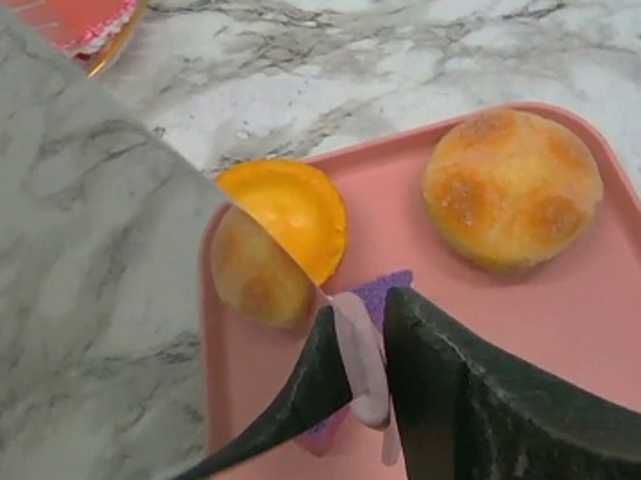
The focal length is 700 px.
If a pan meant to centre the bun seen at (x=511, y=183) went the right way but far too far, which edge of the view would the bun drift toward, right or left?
left

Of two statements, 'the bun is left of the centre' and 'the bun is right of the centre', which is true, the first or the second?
the second

